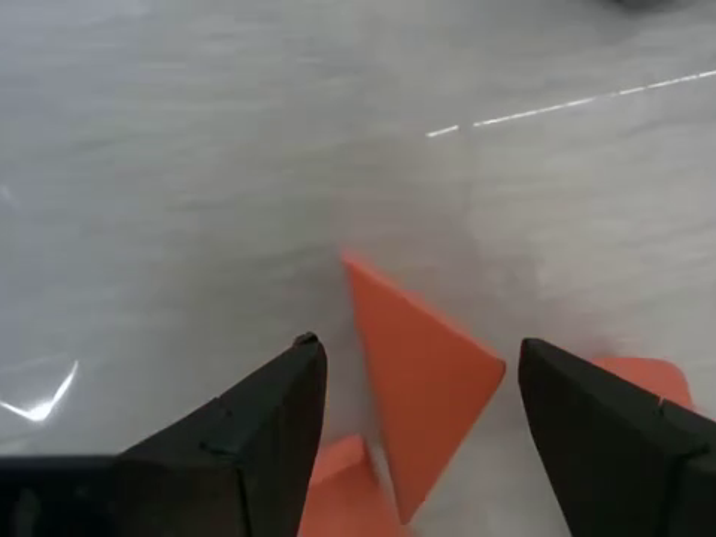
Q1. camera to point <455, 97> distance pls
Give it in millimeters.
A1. roughly 121 millimeters

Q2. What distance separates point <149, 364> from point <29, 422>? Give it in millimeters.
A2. roughly 34 millimeters

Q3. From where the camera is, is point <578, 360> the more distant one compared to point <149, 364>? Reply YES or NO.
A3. NO

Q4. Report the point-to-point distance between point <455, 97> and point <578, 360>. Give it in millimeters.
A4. roughly 70 millimeters

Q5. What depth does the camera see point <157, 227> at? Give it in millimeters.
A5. roughly 121 millimeters

